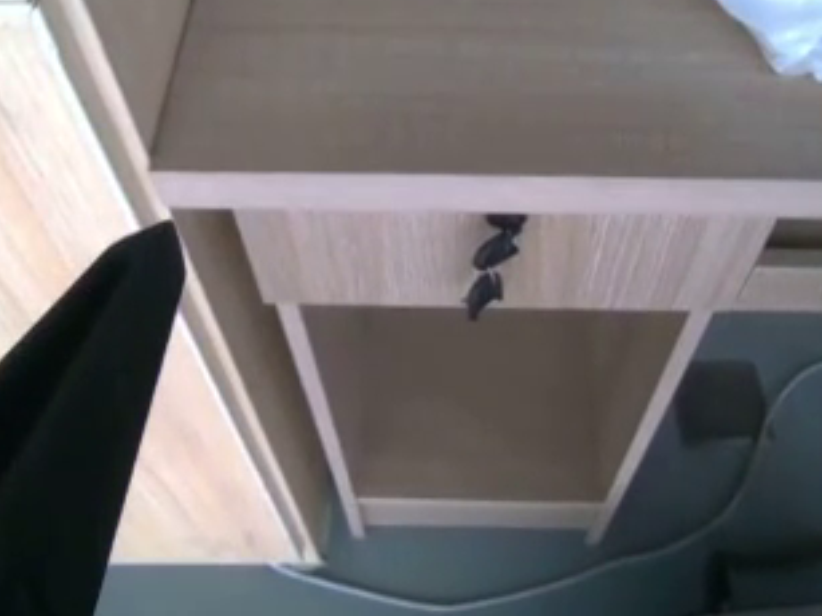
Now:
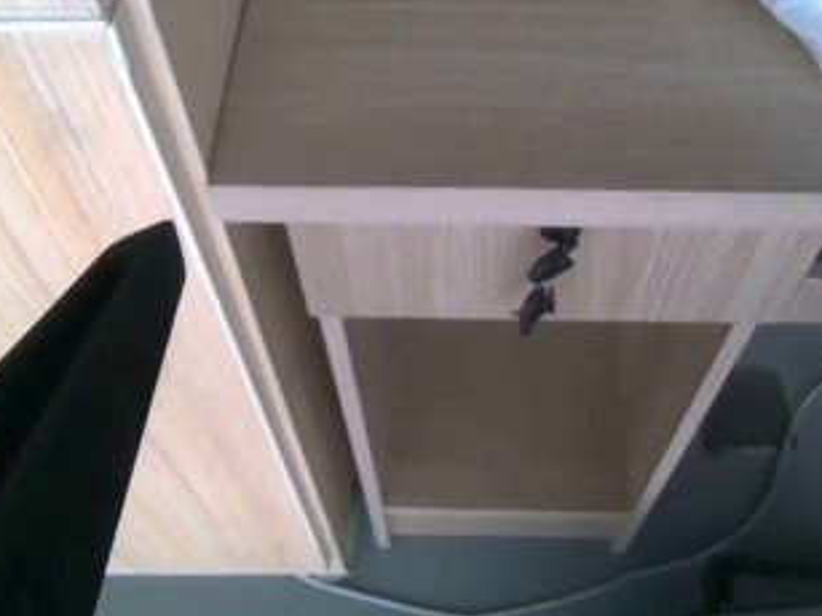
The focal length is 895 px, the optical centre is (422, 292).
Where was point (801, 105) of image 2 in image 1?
[746, 92]
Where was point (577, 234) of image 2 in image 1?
[522, 220]
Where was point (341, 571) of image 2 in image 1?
[315, 561]
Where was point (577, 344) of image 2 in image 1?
[544, 335]
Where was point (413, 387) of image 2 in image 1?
[388, 378]
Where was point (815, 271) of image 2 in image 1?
[764, 259]
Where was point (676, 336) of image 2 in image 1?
[638, 326]
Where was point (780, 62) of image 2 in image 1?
[726, 50]
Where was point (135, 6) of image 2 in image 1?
out of view
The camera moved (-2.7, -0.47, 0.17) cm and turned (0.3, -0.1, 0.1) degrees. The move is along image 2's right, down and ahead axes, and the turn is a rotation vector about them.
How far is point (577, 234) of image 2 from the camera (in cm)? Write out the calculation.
Match in image 1: (522, 220)
Lens distortion: small
Without the rotation = (522, 220) rotated by (-0.3, 0.1, -0.1) degrees = (523, 225)
Disparity in x = 523 − 577 = -54 px
Pixels from centre = 523 − 422 = 101 px
Depth = (focal length × move right − pixels from centre × move ahead) / disparity = (895 × (-2.7) − 101 × 0.17) / (-54) = (-2416.5 − 17.17) / (-54) = -2433.67 / (-54) = 45.1 cm
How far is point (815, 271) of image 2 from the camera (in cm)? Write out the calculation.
Match in image 1: (764, 259)
Lens distortion: small
Without the rotation = (764, 259) rotated by (-0.3, 0.1, -0.1) degrees = (766, 263)
Disparity in x = 766 − 815 = -49 px
Pixels from centre = 766 − 422 = 344 px
Depth = (focal length × move right − pixels from centre × move ahead) / disparity = (895 × (-2.7) − 344 × 0.17) / (-49) = (-2416.5 − 58.48) / (-49) = -2474.98 / (-49) = 50.5 cm
